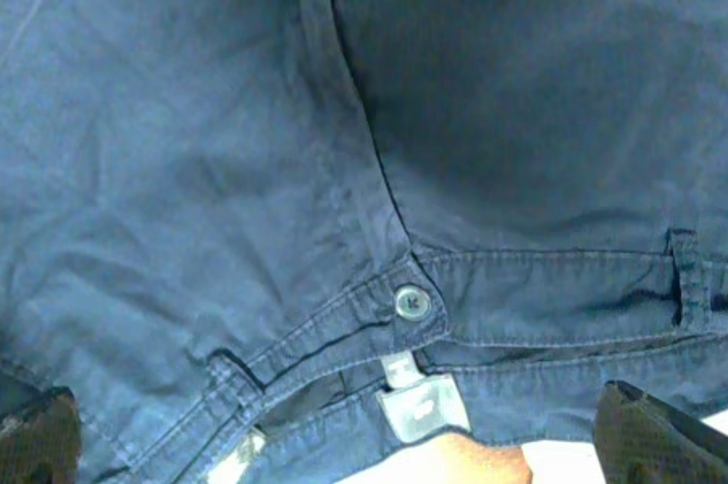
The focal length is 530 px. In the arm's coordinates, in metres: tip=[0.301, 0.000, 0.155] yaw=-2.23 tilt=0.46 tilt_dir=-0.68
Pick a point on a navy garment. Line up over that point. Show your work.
Navy garment: at (170, 147)
Where the gripper would land: (329, 323)
Gap right in the picture: about -0.075 m
Gap up in the picture: about 0.081 m
Picture right, in the arm's axes = (cos(yaw), sin(yaw)) = (cos(-2.23), sin(-2.23)) = (-0.612, -0.790)
Picture up, in the arm's axes = (-sin(yaw), cos(yaw)) = (0.790, -0.612)
Move = gap right * picture right + gap up * picture up = -0.075 * (-0.612, -0.790) + 0.081 * (0.790, -0.612) = (0.110, 0.010) m
New position = tip + move = (0.301, 0.000) + (0.110, 0.010) = (0.411, 0.010) m
Distance to move = sqrt(0.110^2 + 0.010^2) = 0.110 m
Lined up before moving (within 0.02 m)? 0.110 >= 0.02, so no
